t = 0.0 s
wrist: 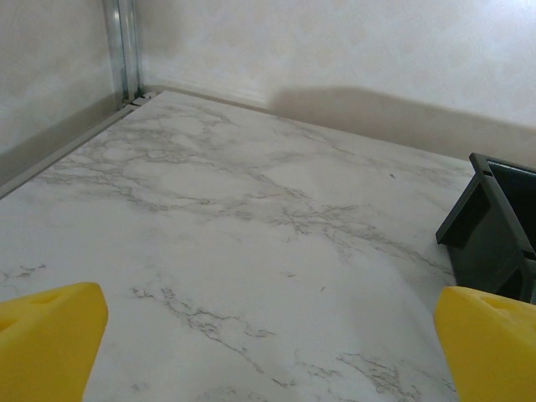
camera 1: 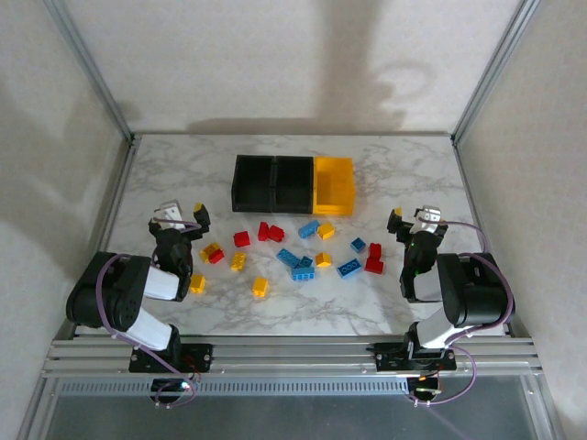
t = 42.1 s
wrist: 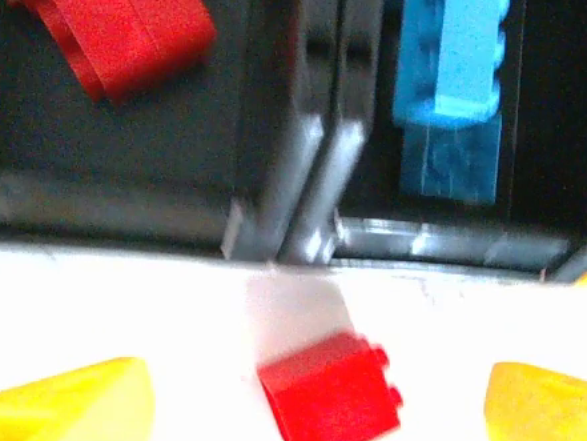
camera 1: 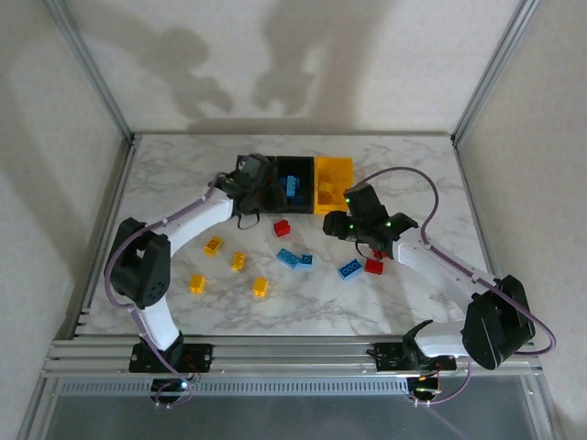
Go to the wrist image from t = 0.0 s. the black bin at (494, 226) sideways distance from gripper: 15 cm to the right
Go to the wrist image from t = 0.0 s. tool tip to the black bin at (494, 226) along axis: 12 cm
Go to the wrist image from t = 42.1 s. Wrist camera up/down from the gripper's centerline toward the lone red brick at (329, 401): down
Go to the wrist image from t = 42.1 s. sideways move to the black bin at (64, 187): 7 cm to the left
